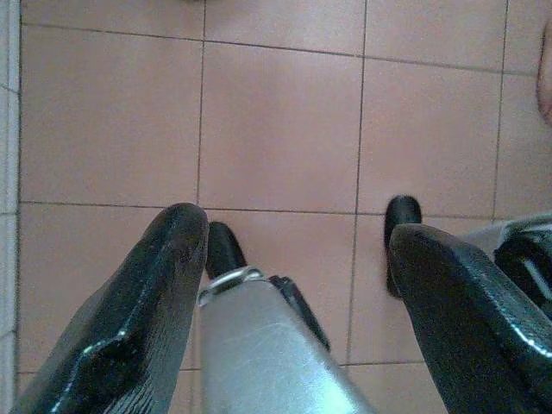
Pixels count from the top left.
Which one is less deep in the scene, pixel (141, 275) or pixel (231, 238)?
1: pixel (231, 238) 2: pixel (141, 275)
=> 2
Tell me the distance from the viewpoint to pixel (172, 235).
1: 11 centimetres 2: 4 centimetres 3: 6 centimetres 4: 8 centimetres
=> 4
How long would a straight line from pixel (172, 235) to pixel (210, 197) be?
1: 27 centimetres 2: 120 centimetres 3: 57 centimetres 4: 254 centimetres
=> 3
